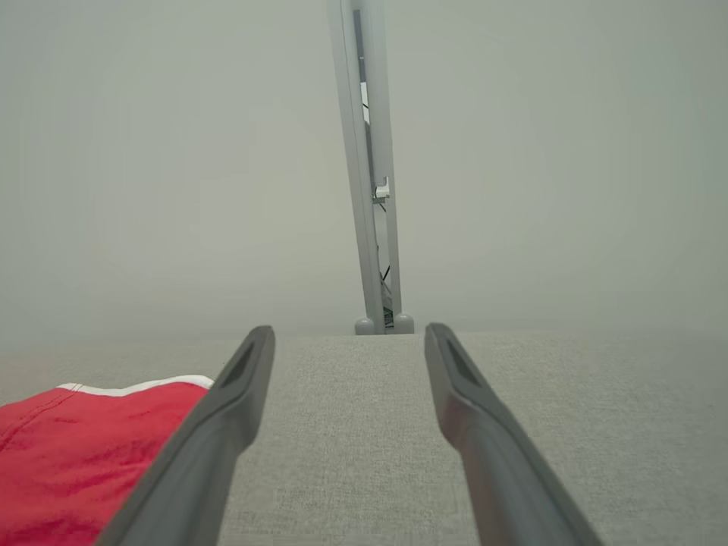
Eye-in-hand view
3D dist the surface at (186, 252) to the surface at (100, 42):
0.359 meters
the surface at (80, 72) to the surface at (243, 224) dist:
0.353 meters
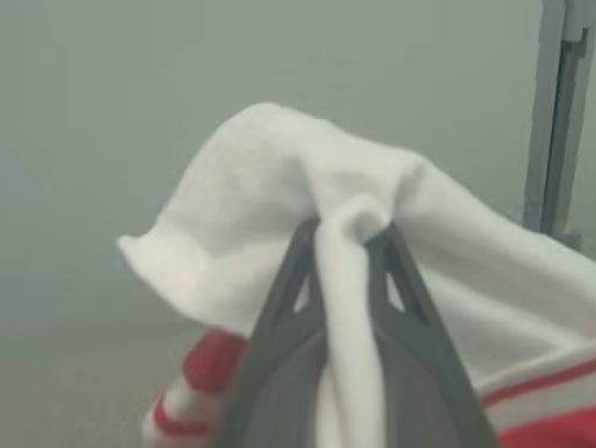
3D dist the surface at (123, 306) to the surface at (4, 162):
0.207 meters
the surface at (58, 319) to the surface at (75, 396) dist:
0.329 meters
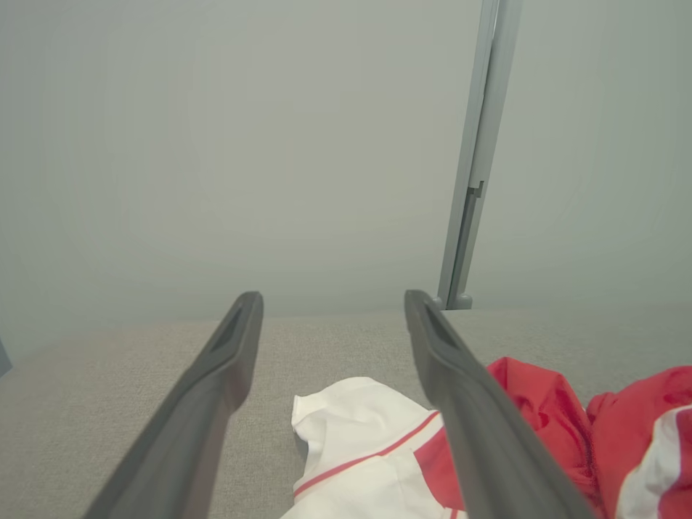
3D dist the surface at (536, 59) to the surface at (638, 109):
0.257 meters
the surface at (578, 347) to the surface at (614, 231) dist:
0.553 meters
